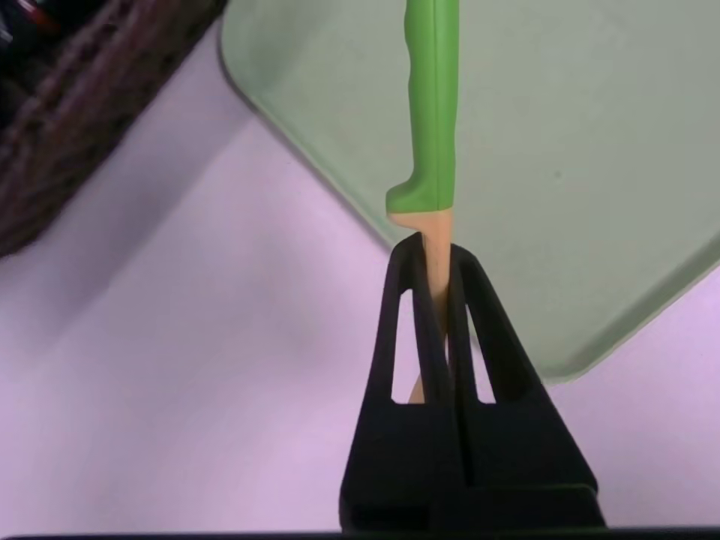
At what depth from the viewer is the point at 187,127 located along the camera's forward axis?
11.07 inches

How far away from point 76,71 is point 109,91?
0.012 meters

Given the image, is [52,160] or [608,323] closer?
[52,160]

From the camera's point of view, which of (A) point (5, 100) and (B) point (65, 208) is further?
(B) point (65, 208)

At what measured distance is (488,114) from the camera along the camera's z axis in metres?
0.247

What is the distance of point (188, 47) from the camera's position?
252 millimetres

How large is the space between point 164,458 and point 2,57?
0.240m

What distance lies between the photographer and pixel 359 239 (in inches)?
10.65

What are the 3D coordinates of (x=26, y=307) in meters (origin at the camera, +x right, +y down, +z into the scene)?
(-0.209, 0.024, 0.317)

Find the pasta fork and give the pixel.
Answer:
(433, 112)

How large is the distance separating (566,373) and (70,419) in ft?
1.014

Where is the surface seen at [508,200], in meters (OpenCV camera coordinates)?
(0.079, -0.037, 0.250)

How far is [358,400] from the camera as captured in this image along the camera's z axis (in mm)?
284

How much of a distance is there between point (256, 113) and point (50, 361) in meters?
0.206

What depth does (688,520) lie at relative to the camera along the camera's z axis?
10.06 inches

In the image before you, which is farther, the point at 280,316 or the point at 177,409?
the point at 177,409

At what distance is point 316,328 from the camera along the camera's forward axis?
0.282m

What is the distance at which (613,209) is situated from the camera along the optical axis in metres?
0.241
